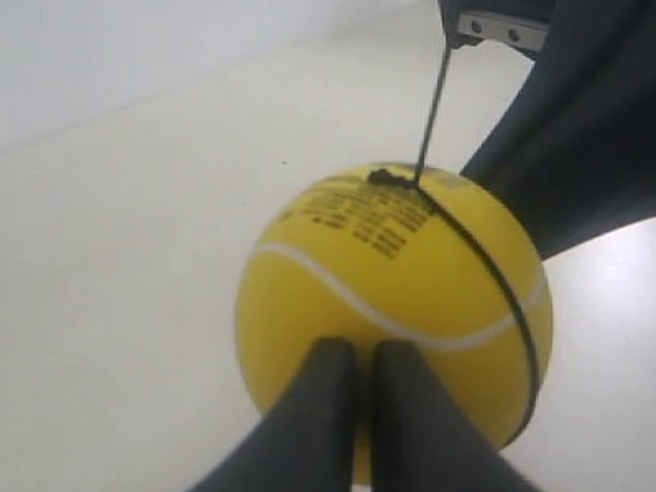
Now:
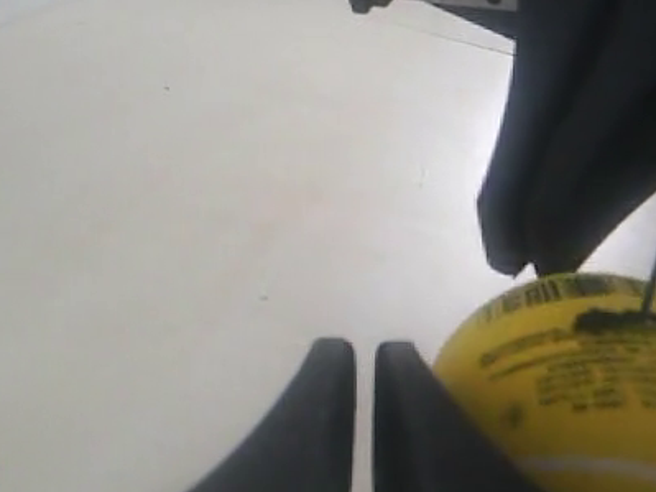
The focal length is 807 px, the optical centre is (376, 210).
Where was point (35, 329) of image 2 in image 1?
[165, 396]
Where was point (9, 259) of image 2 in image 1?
[142, 326]
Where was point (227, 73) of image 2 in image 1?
[341, 148]
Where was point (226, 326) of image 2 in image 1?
hidden
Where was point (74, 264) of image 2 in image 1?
[201, 332]
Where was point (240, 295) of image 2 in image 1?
hidden
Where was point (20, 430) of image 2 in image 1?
out of view
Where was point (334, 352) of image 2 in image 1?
on the gripper
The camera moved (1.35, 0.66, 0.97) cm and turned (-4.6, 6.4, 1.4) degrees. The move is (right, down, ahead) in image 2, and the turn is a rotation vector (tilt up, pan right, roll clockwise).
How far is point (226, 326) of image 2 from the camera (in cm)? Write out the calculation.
Same point in image 1: hidden, so can't triangulate
Depth by eye: about 40.0 cm
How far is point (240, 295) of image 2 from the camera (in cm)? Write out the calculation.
Same point in image 1: hidden, so can't triangulate
Depth by eye: about 42.3 cm
